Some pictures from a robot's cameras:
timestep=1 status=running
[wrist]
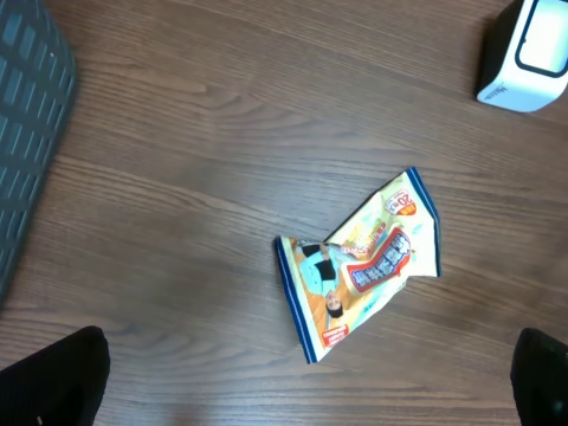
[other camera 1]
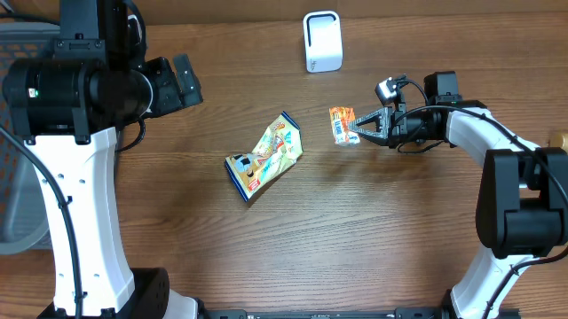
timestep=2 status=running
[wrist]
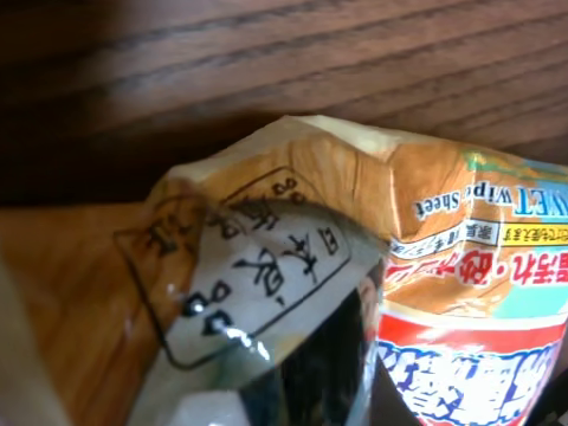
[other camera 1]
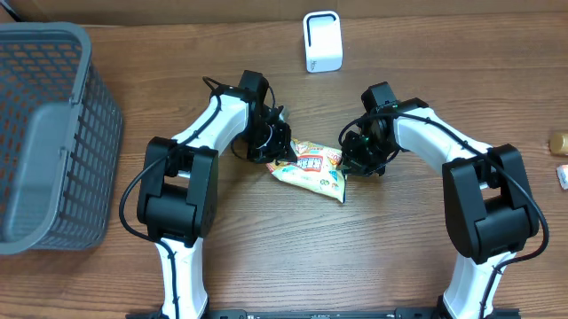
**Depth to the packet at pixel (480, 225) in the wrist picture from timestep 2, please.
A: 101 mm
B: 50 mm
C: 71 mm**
A

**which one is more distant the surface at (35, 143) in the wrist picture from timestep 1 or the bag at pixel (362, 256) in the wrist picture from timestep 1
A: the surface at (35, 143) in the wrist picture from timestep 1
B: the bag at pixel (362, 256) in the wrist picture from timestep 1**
B

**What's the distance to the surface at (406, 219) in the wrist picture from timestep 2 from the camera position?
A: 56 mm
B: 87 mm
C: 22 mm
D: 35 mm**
B

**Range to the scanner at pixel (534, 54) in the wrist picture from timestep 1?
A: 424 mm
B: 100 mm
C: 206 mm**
A

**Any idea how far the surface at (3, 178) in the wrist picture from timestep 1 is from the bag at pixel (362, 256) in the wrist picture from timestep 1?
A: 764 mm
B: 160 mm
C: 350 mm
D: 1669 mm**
C

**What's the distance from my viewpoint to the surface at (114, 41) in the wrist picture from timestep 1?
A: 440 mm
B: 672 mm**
A

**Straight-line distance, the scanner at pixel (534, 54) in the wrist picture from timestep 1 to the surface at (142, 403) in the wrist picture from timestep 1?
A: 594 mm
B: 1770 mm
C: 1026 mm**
A

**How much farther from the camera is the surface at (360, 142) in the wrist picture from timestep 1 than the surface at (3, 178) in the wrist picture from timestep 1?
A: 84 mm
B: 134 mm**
B

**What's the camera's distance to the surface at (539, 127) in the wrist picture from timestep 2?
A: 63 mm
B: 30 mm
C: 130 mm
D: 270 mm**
C

